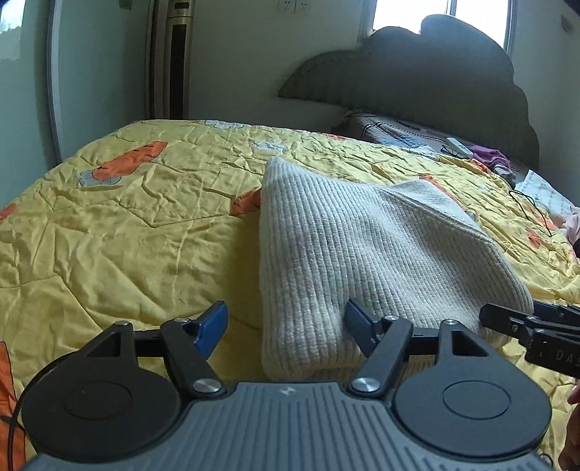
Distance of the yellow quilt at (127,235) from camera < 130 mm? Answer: No.
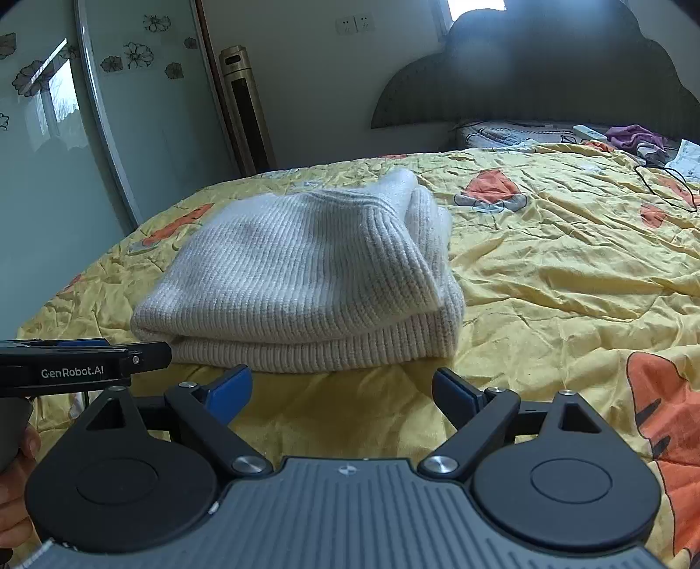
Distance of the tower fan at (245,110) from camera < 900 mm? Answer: No.
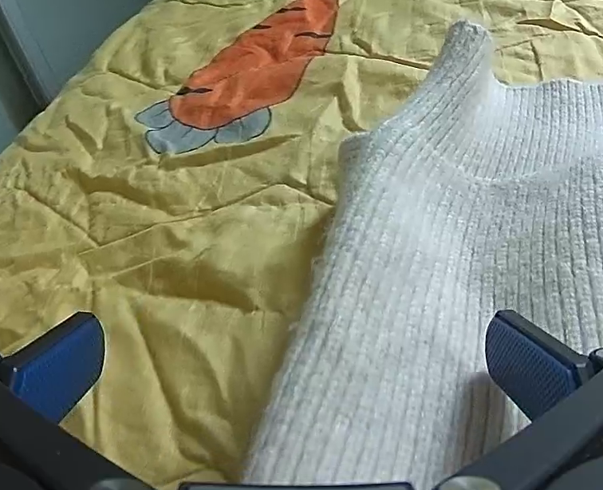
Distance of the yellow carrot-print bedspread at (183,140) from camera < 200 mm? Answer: No.
